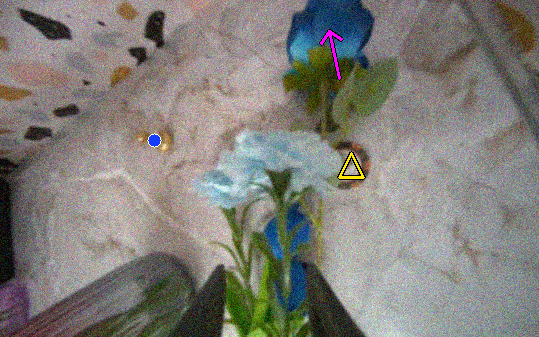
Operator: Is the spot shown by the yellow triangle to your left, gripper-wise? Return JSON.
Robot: {"value": false}
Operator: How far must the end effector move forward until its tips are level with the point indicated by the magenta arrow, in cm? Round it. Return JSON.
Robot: {"value_cm": 9}
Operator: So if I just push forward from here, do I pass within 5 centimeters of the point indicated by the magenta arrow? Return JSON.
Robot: {"value": false}
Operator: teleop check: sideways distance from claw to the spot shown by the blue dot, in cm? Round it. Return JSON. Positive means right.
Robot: {"right_cm": -14}
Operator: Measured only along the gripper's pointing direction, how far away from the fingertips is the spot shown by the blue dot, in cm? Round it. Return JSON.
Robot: {"value_cm": 16}
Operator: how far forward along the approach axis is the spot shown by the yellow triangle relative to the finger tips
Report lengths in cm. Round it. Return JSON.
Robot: {"value_cm": 9}
